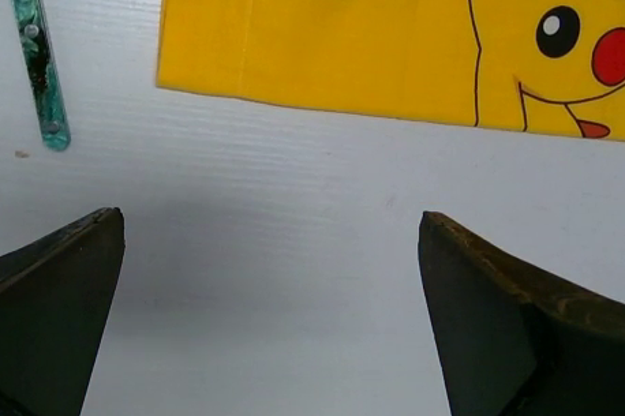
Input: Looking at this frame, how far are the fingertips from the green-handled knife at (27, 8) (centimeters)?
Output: Looks like 17.5 cm.
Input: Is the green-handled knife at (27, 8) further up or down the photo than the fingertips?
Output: The green-handled knife at (27, 8) is further up in the photo.
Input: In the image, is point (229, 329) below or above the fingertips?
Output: In the image, point (229, 329) is below the fingertips.
